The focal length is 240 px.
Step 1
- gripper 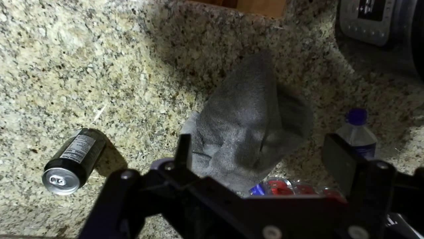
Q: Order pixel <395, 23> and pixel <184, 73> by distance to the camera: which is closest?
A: Pixel <395, 23>.
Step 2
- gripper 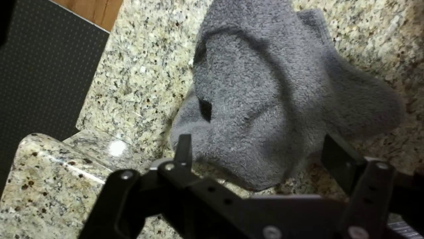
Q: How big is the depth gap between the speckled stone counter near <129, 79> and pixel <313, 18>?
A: 2.1 inches.
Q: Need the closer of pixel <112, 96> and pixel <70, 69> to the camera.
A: Pixel <112, 96>.
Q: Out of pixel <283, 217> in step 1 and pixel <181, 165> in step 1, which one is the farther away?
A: Pixel <181, 165> in step 1.
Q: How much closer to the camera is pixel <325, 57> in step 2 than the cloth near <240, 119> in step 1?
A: 2.7 inches.
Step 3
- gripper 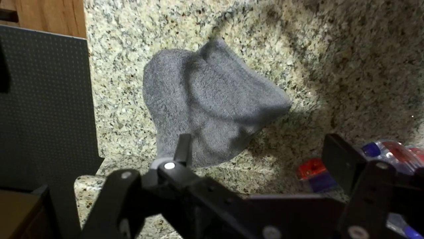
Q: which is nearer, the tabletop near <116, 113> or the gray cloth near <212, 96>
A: The gray cloth.
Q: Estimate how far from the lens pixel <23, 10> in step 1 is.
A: 14.8 inches.
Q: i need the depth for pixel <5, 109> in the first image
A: 17.5 inches.
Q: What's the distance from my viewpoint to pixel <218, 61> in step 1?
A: 17.0 inches.
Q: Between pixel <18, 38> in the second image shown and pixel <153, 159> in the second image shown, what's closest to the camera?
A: Pixel <153, 159> in the second image shown.
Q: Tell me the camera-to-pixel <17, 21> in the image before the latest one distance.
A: 47.5 inches.
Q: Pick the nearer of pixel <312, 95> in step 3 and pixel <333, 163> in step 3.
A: Pixel <333, 163> in step 3.
